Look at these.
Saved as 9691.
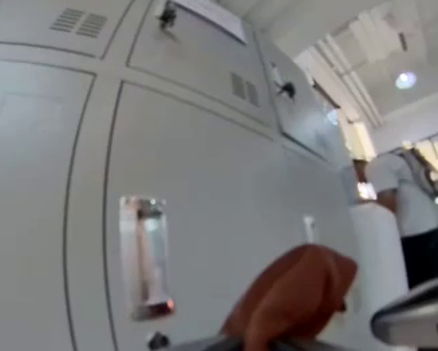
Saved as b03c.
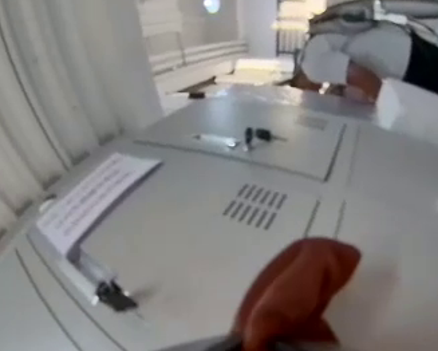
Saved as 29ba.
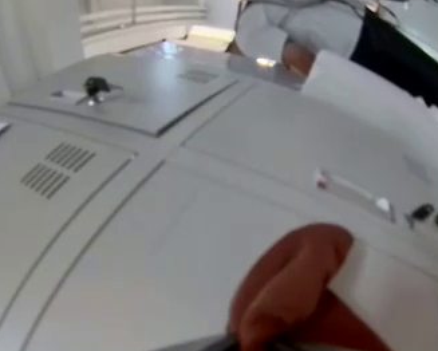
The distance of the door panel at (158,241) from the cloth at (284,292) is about 9.3 cm.
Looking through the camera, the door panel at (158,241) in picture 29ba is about 13.8 cm away.
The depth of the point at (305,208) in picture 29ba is 17.2 cm.
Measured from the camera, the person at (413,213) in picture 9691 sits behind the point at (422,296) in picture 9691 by 76.4 cm.
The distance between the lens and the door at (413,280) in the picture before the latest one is 12.4 cm.
